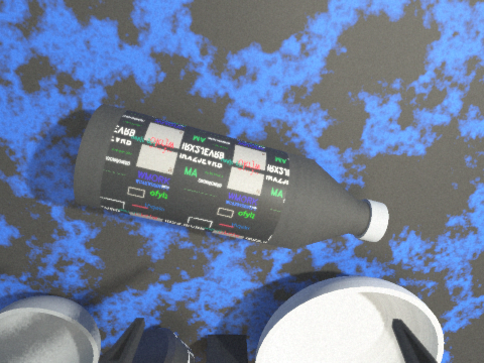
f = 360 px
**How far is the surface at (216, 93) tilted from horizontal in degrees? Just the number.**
0

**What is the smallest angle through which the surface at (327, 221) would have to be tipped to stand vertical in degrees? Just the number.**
63

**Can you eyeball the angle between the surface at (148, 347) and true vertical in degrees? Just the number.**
0

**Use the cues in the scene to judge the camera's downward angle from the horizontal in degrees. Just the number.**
67

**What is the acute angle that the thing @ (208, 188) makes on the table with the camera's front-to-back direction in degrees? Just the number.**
69

